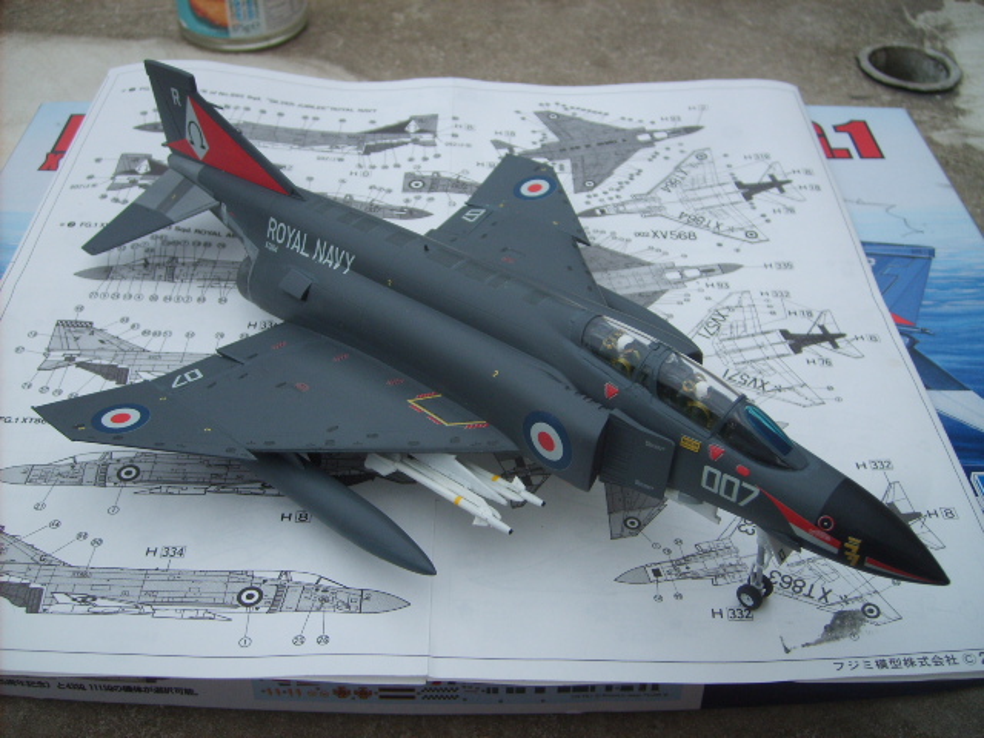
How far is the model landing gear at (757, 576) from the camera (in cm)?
20.9
